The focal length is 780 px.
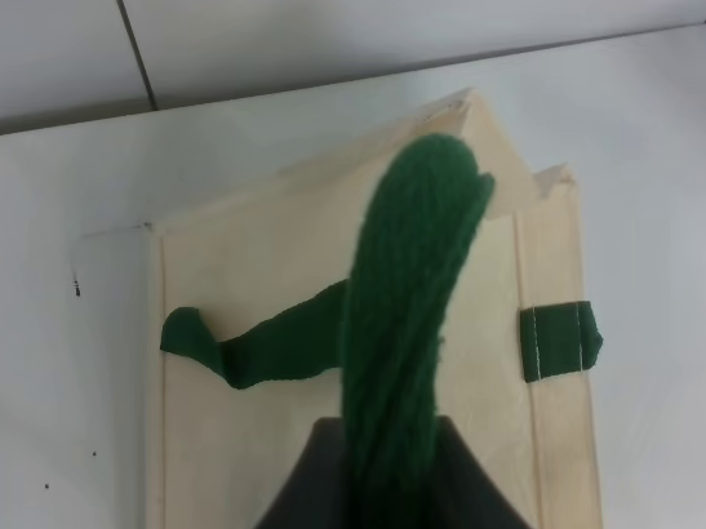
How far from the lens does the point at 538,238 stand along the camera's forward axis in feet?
1.680

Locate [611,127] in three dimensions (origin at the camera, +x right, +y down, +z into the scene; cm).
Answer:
(17.9, -9.5, 55.0)

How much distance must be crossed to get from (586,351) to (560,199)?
0.103 metres

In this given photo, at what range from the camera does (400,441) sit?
0.095m

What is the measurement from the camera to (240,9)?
0.463m

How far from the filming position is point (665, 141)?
0.551 m

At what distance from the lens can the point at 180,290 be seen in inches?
19.44

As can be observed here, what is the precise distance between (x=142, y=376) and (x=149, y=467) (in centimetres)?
5.5

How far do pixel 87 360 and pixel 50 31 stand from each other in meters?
0.193

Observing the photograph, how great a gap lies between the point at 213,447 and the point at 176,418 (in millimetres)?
29

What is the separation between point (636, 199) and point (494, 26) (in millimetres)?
151

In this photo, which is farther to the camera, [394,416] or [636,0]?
[636,0]

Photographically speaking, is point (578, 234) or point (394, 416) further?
point (578, 234)

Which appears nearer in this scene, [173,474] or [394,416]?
[394,416]

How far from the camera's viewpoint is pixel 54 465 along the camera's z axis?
18.33 inches

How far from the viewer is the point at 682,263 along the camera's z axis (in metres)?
0.527

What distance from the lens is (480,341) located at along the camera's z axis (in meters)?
0.475

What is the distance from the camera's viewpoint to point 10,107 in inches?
20.06

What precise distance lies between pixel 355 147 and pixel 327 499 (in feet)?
1.400

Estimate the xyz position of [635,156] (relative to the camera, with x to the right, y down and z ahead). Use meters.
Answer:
(0.195, -0.074, 0.546)

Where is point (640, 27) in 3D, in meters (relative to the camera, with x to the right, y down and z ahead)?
(0.206, -0.170, 0.571)
